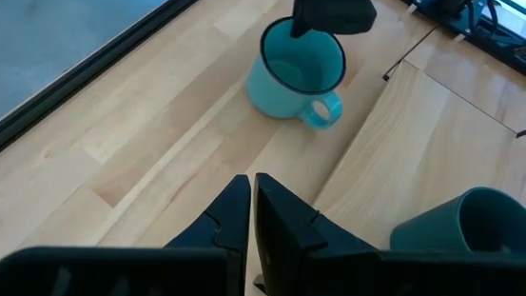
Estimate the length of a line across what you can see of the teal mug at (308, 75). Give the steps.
True size ≈ 10.2 cm
Edge pixels: (257, 59), (337, 85)
Size in the image = √((337 − 257)² + (85 − 59)²) = 84 px
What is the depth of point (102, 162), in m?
0.379
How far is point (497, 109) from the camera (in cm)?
54.1
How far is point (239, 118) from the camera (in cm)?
44.0
